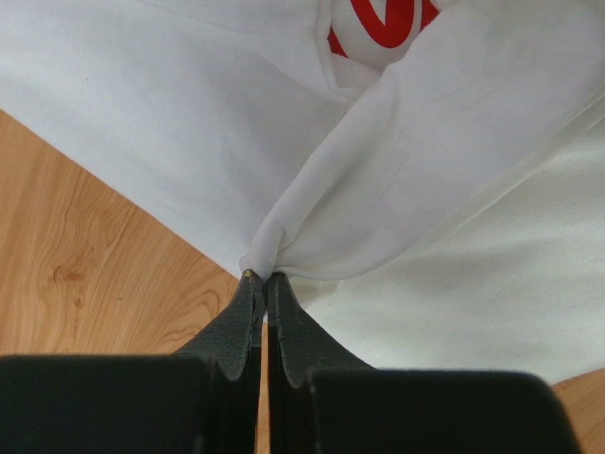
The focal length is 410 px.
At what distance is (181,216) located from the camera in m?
0.20

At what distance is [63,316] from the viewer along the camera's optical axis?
251mm

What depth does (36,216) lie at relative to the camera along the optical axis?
21.8 centimetres

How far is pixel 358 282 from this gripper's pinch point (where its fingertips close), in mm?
55

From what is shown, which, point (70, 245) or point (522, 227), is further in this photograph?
point (70, 245)

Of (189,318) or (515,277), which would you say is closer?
(515,277)

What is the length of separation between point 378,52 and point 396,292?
10.0 cm

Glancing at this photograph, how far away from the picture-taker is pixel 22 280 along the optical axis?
244mm

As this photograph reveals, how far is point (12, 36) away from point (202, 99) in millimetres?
90

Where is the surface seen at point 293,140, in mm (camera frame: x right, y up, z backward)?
(-4, 35, -166)

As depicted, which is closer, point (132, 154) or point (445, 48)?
point (445, 48)

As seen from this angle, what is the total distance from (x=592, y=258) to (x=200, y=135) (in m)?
0.16

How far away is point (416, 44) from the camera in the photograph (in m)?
0.14

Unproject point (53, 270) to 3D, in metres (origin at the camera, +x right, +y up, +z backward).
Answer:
(-0.150, -0.026, -0.234)

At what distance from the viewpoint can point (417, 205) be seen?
15.9cm

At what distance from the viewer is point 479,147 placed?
14.6 centimetres

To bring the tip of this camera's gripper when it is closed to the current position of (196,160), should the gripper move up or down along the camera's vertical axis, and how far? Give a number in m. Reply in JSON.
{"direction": "up", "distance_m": 0.050}

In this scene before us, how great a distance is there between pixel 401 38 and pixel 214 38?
0.226 feet

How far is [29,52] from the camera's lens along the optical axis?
6.70 inches

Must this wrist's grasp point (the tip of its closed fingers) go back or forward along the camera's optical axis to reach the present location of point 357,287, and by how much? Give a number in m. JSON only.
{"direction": "forward", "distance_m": 0.041}

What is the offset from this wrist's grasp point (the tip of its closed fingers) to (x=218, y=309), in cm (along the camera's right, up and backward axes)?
(-3.2, -2.4, -6.9)

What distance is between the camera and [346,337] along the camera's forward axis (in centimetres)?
20.5

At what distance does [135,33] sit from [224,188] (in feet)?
0.24

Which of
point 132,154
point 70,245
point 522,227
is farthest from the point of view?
point 70,245

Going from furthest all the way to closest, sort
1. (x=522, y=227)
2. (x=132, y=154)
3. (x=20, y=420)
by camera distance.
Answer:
(x=132, y=154)
(x=522, y=227)
(x=20, y=420)

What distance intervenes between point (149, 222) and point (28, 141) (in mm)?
74

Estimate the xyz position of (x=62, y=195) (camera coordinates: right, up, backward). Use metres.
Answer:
(-0.128, 0.017, -0.207)
